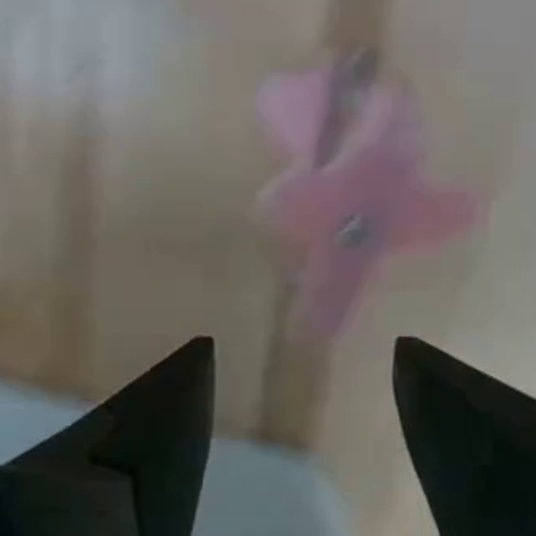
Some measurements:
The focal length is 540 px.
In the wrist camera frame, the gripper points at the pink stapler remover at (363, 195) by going up.
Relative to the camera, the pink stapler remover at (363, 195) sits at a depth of 120 mm.
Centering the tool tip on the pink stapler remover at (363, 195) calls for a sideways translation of 13 mm right.
